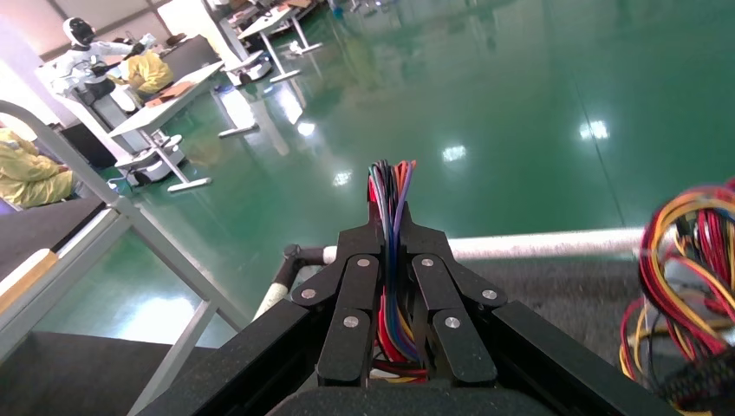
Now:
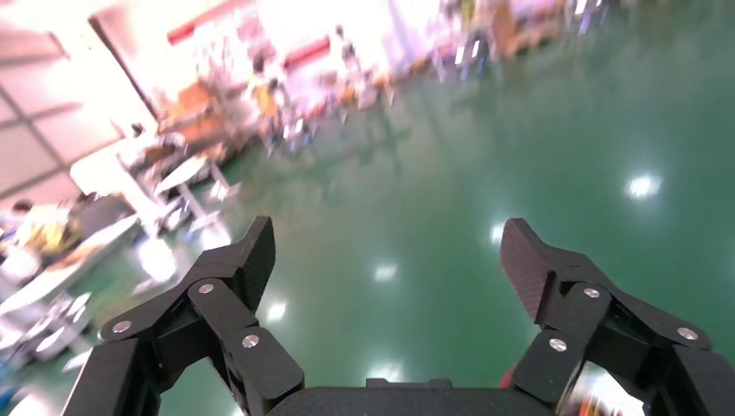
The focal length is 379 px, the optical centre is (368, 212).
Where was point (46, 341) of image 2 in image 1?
[151, 167]
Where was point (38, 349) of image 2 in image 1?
[145, 172]
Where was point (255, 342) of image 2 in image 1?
on the gripper
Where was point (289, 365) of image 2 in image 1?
on the gripper
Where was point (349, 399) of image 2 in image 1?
on the gripper
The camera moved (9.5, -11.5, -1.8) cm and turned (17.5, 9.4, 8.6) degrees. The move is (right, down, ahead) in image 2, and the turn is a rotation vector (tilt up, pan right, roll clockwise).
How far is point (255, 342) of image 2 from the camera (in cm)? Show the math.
Match in image 1: it moves with the camera, so can't triangulate
Estimated depth: about 8.8 cm
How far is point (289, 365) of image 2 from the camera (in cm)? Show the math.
Match in image 1: it moves with the camera, so can't triangulate
Estimated depth: about 8.2 cm
